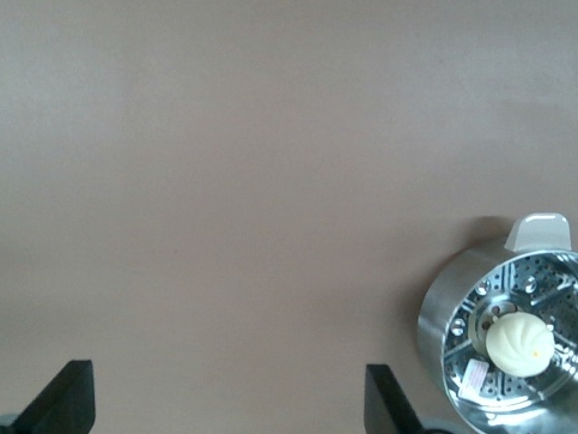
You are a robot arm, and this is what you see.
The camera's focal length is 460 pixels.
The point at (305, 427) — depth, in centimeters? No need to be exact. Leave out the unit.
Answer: 62
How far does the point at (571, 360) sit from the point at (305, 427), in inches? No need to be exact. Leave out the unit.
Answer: 14
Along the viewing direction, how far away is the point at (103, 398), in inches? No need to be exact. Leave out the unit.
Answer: 23
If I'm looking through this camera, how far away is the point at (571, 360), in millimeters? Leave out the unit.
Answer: 633
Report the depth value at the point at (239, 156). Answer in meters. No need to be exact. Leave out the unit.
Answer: 0.55
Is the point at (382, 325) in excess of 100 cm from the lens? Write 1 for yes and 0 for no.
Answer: 0
